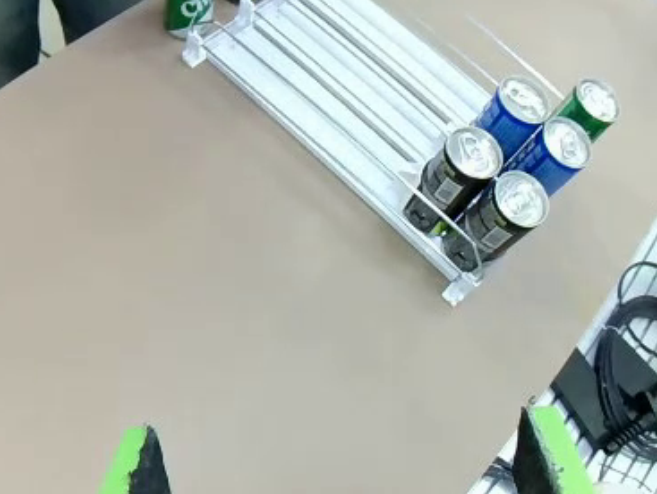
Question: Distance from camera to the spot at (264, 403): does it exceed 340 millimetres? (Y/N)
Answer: Y

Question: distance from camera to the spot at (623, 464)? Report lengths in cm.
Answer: The spot at (623, 464) is at a depth of 75.0 centimetres.

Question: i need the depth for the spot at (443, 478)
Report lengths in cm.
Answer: The distance between the lens and the spot at (443, 478) is 55.1 centimetres.

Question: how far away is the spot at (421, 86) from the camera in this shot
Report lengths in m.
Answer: The spot at (421, 86) sits 0.706 metres from the camera.

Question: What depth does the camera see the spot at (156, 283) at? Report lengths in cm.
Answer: Seen from the camera, the spot at (156, 283) lies at a depth of 55.5 centimetres.

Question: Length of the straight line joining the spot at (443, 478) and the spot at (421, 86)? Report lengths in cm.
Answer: The actual distance between the spot at (443, 478) and the spot at (421, 86) is close to 41.6 centimetres.

